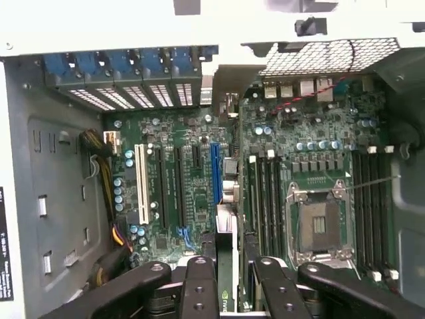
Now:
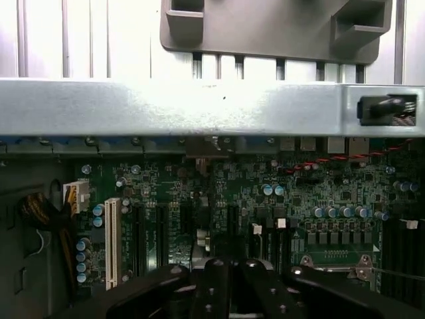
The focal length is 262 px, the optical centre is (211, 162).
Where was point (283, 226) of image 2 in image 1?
[272, 155]
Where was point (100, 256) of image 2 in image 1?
[132, 191]
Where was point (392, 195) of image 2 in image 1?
[357, 131]
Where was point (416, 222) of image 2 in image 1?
[375, 147]
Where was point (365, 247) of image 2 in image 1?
[339, 173]
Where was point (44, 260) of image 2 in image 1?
[93, 187]
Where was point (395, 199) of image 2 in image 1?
[360, 134]
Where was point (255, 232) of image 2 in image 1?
[251, 161]
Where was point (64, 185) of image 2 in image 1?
[104, 132]
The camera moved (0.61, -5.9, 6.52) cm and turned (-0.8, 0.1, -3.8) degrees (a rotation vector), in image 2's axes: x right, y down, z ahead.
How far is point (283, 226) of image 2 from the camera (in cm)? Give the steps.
Same point in image 1: (272, 155)
Lens distortion: small
Corrected for the turn = (272, 155) rotated by (0.8, -0.1, 3.8) degrees = (272, 155)
Parallax in y = 155 - 226 = -71 px
Pixels from centre = 155 - 162 = -7 px
Depth = (focal length * move down - pixels from centre * move ahead) / parallax = (262 * (-5.9) - (-7) * 6.52) / (-71) = (-1545.8 - (-45.64)) / (-71) = -1500.16 / (-71) = 21.1 cm
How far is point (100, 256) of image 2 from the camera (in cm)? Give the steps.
Same point in image 1: (132, 191)
Lens distortion: small
Corrected for the turn = (132, 191) rotated by (0.8, -0.1, 3.8) degrees = (130, 182)
Parallax in y = 182 - 256 = -74 px
Pixels from centre = 182 - 162 = 20 px
Depth = (focal length * move down - pixels from centre * move ahead) / parallax = (262 * (-5.9) - 20 * 6.52) / (-74) = (-1545.8 - 130.4) / (-74) = -1676.2 / (-74) = 22.7 cm
